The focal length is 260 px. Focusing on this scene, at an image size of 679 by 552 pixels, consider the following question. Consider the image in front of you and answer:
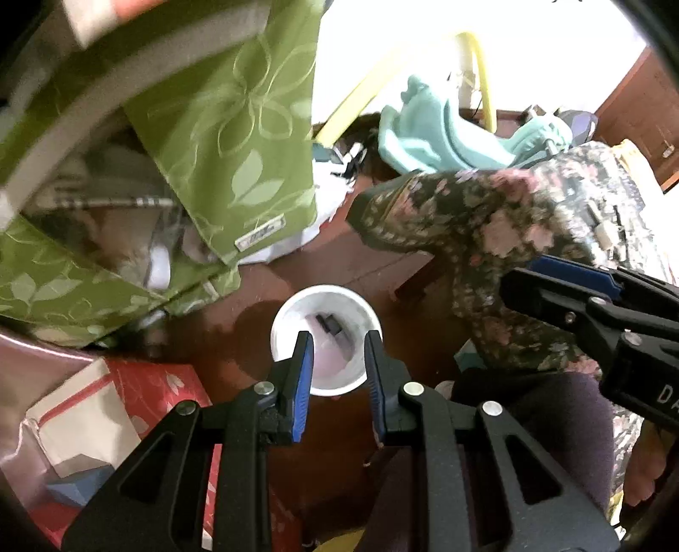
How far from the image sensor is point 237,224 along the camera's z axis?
23.3 cm

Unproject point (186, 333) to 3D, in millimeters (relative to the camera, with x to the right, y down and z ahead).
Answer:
(-384, 148, 559)

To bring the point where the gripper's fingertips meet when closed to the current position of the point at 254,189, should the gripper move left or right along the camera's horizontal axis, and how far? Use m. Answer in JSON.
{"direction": "left", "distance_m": 0.074}

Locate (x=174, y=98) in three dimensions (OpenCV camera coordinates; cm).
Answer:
(-8.8, -9.3, 9.3)

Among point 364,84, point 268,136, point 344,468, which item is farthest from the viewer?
point 364,84

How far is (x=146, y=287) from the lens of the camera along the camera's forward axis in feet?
0.78

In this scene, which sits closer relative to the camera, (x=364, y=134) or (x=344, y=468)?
(x=344, y=468)

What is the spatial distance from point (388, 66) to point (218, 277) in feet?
2.38

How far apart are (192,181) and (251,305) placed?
484 mm

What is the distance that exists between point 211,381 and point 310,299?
0.34 m

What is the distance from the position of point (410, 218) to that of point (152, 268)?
326 millimetres

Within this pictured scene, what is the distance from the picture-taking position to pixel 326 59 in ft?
1.68

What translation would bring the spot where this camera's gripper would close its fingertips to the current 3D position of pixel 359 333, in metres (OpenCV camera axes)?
(0.038, 0.087, 0.389)

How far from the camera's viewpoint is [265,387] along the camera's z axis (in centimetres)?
7.7

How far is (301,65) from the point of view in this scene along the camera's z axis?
128 mm

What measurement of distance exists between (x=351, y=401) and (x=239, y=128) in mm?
595

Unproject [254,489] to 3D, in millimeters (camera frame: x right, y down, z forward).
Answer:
(-19, 47, 40)

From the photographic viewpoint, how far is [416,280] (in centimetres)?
54.3

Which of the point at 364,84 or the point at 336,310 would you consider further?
the point at 364,84

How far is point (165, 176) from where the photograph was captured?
0.447ft

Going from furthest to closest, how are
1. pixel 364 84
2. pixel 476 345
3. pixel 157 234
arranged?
1. pixel 364 84
2. pixel 476 345
3. pixel 157 234

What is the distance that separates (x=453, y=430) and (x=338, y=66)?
786mm

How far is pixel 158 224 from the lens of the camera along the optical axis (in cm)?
21.2

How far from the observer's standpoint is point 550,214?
0.686 ft

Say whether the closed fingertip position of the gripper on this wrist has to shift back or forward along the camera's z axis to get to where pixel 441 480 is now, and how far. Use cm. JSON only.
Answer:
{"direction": "back", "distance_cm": 8.9}

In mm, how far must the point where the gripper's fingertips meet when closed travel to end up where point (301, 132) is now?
162

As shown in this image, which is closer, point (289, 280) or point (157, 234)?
point (157, 234)
